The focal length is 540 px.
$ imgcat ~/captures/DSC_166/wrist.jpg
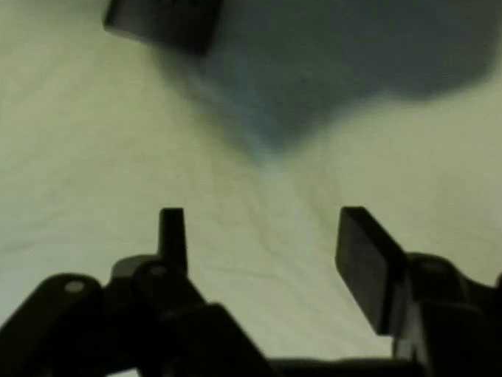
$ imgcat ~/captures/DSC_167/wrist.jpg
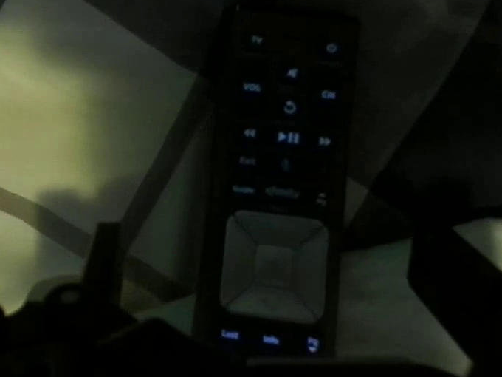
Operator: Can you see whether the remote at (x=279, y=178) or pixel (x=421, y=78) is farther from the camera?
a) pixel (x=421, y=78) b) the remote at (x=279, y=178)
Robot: a) pixel (x=421, y=78)
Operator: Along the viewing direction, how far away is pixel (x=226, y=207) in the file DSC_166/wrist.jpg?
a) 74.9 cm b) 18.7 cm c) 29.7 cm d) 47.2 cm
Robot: c) 29.7 cm
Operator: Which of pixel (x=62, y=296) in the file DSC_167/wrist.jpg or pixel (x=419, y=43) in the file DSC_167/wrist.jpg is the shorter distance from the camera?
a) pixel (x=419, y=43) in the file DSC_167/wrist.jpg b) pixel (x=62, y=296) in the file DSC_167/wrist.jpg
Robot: b) pixel (x=62, y=296) in the file DSC_167/wrist.jpg
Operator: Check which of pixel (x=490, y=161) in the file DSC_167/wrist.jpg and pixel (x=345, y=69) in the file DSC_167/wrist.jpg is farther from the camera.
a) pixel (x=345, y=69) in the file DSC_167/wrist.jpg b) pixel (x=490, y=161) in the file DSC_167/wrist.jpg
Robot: b) pixel (x=490, y=161) in the file DSC_167/wrist.jpg
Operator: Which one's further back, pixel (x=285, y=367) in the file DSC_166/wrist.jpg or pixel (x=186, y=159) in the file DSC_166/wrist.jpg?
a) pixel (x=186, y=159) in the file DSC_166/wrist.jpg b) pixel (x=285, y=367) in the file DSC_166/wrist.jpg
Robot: a) pixel (x=186, y=159) in the file DSC_166/wrist.jpg
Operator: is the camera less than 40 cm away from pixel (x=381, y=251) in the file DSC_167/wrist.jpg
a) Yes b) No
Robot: a) Yes
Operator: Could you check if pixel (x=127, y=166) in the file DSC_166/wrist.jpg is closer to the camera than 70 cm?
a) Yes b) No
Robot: a) Yes
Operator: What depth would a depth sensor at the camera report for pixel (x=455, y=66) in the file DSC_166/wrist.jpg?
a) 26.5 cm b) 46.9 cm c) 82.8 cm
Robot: a) 26.5 cm
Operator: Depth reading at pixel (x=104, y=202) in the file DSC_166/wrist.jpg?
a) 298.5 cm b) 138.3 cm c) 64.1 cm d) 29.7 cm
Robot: d) 29.7 cm
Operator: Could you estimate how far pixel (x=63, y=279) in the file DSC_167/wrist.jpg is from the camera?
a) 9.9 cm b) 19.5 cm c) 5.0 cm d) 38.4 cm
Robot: b) 19.5 cm
